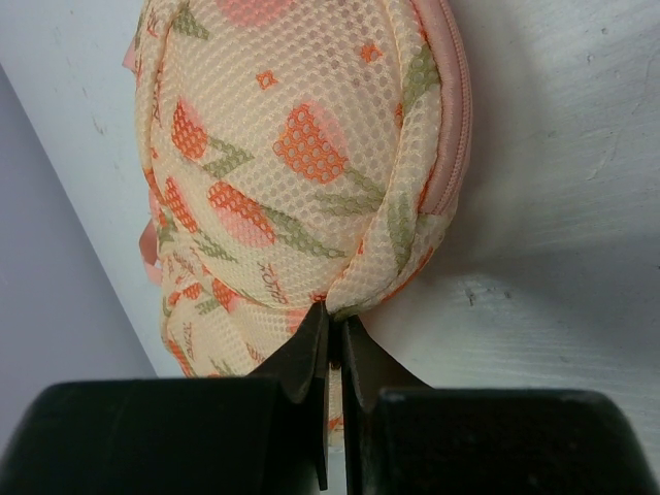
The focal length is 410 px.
Q: 10 in — is the surface at (572, 223) closer than that to the camera?
A: Yes
Q: Estimate the camera's range to the surface at (267, 237). Measure in inches.
A: 5.5 in
Q: What is the depth value of the surface at (344, 84) in inches?
A: 4.6 in
Q: What distance separates the surface at (425, 62) from the camera in inches?
A: 4.2 in
Q: Give me the range from the camera to the surface at (335, 171). Measure in inches.
A: 4.7 in
